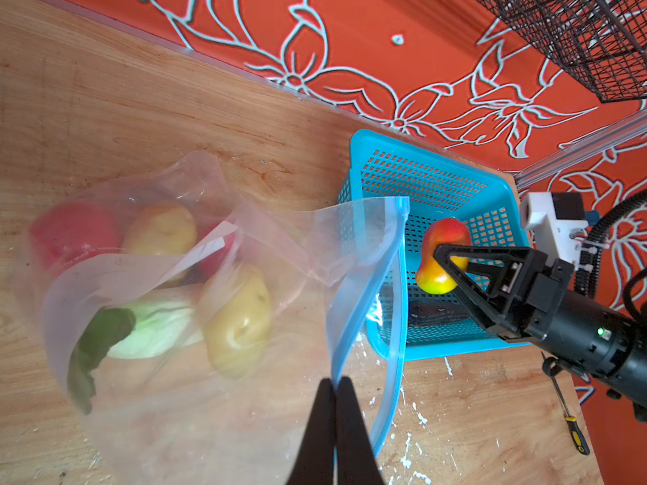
As far as I can tell, the spot at pixel (306, 108) is 465 mm from the camera.
Depth comparison of the spot at pixel (369, 41) and the spot at pixel (586, 449): the farther is the spot at pixel (586, 449).
Comparing how far the spot at pixel (449, 325) and the spot at pixel (58, 88) are from the camera, the farther is the spot at pixel (449, 325).
As far as I can tell, the spot at pixel (346, 126) is 497 mm from the camera.
Relative to the camera, the spot at pixel (382, 78) sits at a depth of 475 mm.
The vector from the spot at pixel (369, 41) to the spot at pixel (58, 88) has a length of 397 mm.
